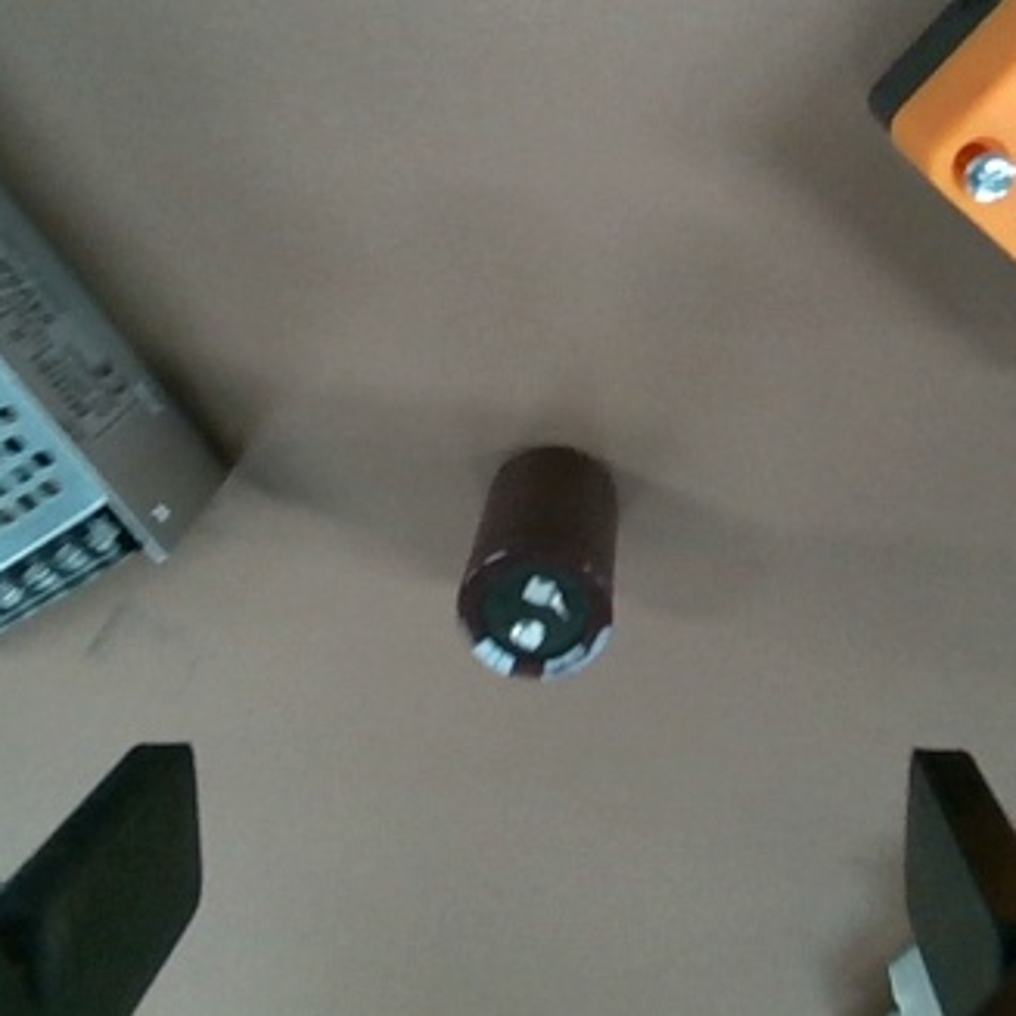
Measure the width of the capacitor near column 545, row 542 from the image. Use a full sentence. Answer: A gripper closing on the capacitor near column 545, row 542 needs an opening of about 0.028 m.
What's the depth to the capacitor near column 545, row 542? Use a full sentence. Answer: The distance between the lens and the capacitor near column 545, row 542 is 0.228 m.
